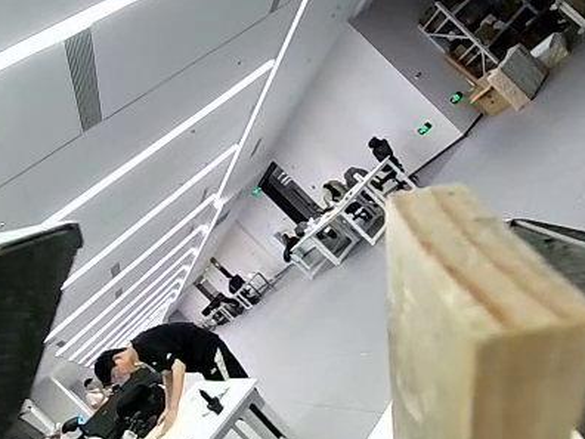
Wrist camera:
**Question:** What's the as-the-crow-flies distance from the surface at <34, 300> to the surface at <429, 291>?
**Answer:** 2.4 in

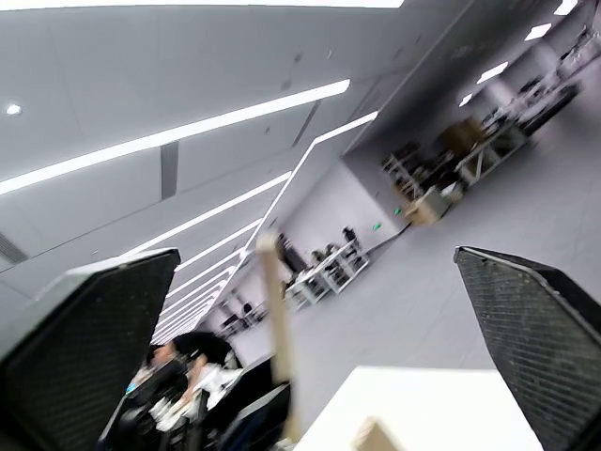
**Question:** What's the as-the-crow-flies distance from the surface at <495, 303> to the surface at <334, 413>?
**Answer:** 33.6 in

